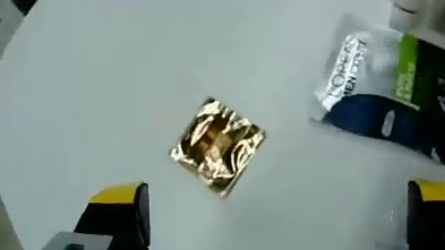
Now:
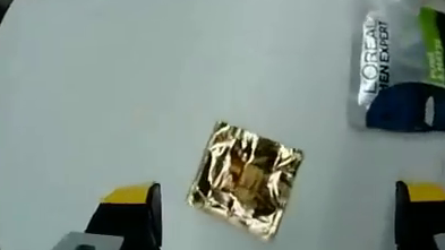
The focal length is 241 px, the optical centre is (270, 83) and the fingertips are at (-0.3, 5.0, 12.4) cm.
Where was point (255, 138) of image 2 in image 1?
[232, 114]
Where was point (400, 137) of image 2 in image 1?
[354, 138]
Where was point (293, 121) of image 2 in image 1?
[264, 106]
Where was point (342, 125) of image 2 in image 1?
[303, 117]
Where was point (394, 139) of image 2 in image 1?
[348, 139]
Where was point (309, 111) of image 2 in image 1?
[279, 101]
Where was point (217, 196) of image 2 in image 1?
[193, 153]
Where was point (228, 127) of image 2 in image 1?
[214, 102]
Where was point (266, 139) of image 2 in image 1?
[240, 117]
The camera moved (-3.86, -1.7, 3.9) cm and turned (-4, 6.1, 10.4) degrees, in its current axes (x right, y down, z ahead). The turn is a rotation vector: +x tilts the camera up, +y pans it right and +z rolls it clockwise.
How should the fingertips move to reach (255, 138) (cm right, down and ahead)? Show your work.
Match in image 1: (232, 114)
Lens distortion: small
Without the rotation = (232, 114) rotated by (4, -6.1, -10.4) degrees = (211, 106)
Shift in x = 211 - 255 = -44 px
Pixels from centre = 211 - 270 = -59 px
Depth = (focal length * move right - pixels from centre * move ahead) / shift = (241 * (-3.86) - (-59) * 3.9) / (-44) = (-930.26 - (-230.1)) / (-44) = -700.16 / (-44) = 15.9 cm
Right of the camera = (x - centre x) * depth / focal length = (255 - 270) * 15.9 / 241 = -1.0 cm
Down from the camera = (y - centre y) * depth / focal length = (138 - 83) * 15.9 / 241 = 3.6 cm
Offset = (right, down, depth) - fingertips = (-1.0, 3.6, 15.9) - (-0.3, 5.0, 12.4) = (-0.7, -1.4, 3.5) cm
Between the fingers? no
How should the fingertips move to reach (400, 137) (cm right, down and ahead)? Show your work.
Match in image 1: (354, 138)
Lens distortion: too large to triangulate
Depth by eye ~ 14.6 cm
Right of the camera ~ 8.9 cm
Down from the camera ~ 3.7 cm
Offset = (right, down, depth) - fingertips = (8.9, 3.7, 14.6) - (-0.3, 5.0, 12.4) = (9.2, -1.3, 2.2) cm
Between the fingers? no
